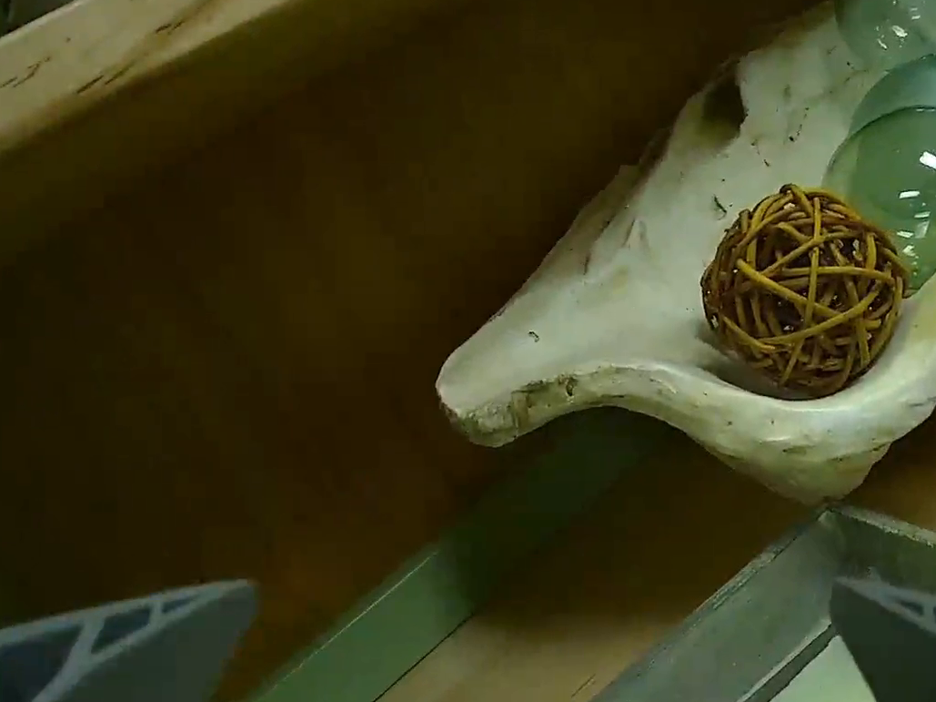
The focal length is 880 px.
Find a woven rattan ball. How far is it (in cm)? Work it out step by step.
Location: (802, 286)
Edge pixels: (748, 364), (861, 215)
Size in pixels = √((861 - 748)² + (364 - 215)²) = 187 px
Physical size ≈ 7.9 cm
Depth = focal length · physical size / size in pixels = 880 · 7.9 / 187 = 37.2 cm
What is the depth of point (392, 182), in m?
0.582
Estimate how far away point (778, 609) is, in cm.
38.1
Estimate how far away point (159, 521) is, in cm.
51.3
